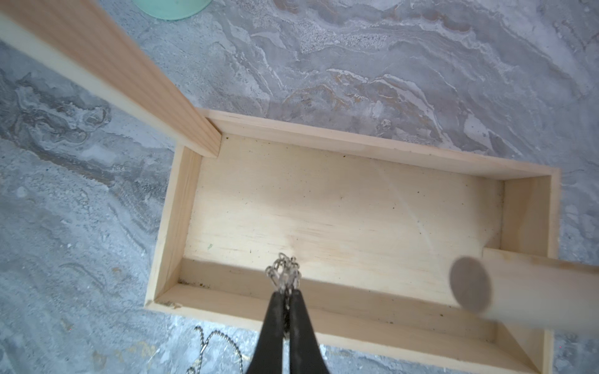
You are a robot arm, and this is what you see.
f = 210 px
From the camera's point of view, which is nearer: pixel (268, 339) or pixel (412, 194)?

Pixel (268, 339)

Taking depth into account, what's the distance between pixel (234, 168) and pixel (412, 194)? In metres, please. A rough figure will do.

Around 0.17m

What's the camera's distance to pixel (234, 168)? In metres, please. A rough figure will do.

Around 0.20m

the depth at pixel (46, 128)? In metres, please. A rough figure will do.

Around 0.21m

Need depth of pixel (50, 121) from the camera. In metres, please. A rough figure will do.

Around 0.22m

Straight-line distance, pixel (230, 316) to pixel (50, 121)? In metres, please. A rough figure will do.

Around 0.26m

